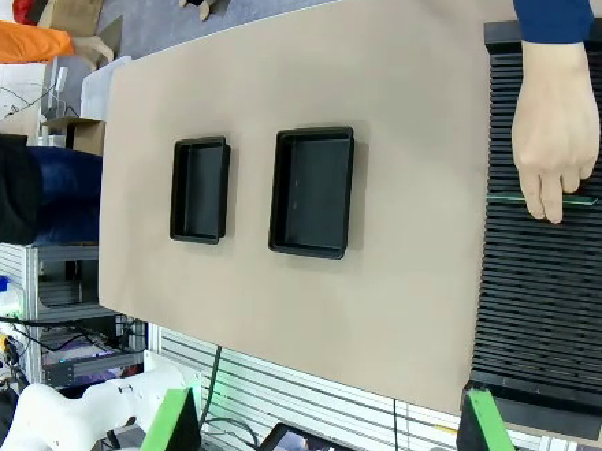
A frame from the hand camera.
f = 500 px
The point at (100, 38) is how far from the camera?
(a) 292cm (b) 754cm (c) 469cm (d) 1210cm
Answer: a
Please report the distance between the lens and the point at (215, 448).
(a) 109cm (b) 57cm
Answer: a
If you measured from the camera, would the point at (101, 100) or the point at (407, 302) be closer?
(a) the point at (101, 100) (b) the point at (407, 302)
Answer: b
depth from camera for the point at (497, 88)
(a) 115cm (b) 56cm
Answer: b
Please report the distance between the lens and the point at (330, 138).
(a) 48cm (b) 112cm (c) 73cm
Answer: c
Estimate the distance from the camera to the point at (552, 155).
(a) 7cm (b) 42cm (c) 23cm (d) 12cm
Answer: b
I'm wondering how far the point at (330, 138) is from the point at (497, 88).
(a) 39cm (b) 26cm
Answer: b
